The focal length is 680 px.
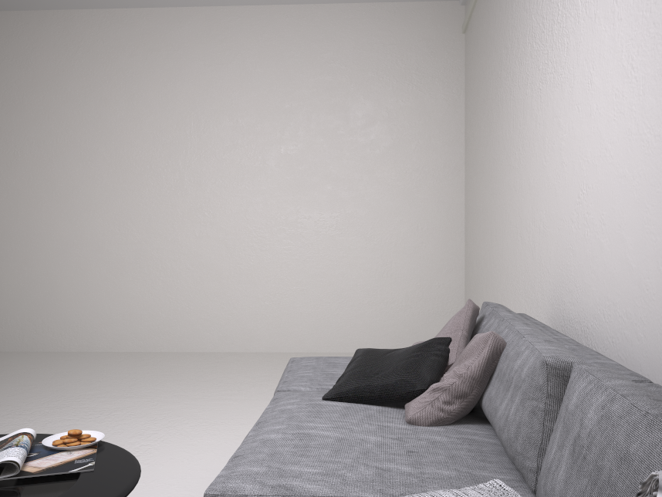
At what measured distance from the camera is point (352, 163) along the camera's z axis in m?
6.32

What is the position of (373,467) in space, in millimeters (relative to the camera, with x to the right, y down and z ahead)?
(109, 564, 1748)

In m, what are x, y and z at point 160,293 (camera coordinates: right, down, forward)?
(-1.60, 0.43, 6.48)

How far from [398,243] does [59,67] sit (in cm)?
358

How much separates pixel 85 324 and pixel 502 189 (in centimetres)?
427

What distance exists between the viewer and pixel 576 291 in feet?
8.28

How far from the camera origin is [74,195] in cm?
654

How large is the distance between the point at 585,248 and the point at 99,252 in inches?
202

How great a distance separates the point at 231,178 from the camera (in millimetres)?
6417

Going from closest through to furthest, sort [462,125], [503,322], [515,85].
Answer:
1. [503,322]
2. [515,85]
3. [462,125]

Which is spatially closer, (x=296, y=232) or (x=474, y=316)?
(x=474, y=316)

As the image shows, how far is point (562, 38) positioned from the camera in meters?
2.75

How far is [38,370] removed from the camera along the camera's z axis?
5.63 metres

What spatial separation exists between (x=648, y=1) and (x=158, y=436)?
304 cm

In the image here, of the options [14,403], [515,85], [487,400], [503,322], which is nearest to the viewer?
[487,400]

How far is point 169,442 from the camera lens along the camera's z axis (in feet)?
11.6

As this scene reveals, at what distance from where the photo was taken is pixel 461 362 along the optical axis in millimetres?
2195

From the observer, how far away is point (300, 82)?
6.35 meters

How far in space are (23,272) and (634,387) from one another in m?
6.36

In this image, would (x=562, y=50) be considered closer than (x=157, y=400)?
Yes

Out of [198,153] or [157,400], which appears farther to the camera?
[198,153]

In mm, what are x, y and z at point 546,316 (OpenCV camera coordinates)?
(960, 301, 3008)

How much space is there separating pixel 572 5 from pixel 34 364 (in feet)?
16.9
